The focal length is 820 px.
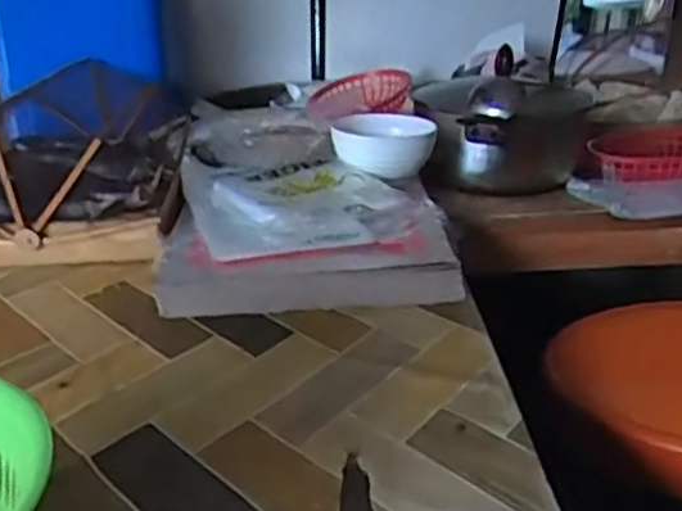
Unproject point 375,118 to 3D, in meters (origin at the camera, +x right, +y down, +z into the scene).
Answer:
(0.043, -0.169, 1.010)

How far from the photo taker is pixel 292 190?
2.963 ft

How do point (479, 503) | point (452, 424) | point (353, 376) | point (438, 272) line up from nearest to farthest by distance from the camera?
point (479, 503), point (452, 424), point (353, 376), point (438, 272)

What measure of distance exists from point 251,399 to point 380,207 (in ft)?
1.047

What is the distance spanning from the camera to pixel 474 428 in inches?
21.95

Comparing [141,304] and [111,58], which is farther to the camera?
[111,58]

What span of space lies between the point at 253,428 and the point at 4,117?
792mm

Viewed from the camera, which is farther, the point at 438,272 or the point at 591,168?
the point at 591,168

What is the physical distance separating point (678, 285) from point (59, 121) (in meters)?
0.877

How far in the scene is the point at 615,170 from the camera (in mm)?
1016

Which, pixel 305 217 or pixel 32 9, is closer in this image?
pixel 305 217

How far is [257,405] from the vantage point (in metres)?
0.594

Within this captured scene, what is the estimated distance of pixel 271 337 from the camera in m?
0.695

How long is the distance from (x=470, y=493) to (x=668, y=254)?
1.984 feet

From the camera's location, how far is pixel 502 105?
93.8cm

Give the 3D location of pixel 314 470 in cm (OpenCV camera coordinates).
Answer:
(-1.7, 13.8, 52.4)

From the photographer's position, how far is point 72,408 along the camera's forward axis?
1.941ft

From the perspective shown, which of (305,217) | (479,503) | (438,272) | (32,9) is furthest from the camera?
(32,9)

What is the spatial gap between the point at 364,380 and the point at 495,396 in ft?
0.325

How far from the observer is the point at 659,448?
0.676 meters

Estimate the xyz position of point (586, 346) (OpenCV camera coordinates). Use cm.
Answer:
(25.2, 9.3, 83.5)

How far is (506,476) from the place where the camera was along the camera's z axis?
50.8 cm

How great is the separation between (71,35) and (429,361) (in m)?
0.741
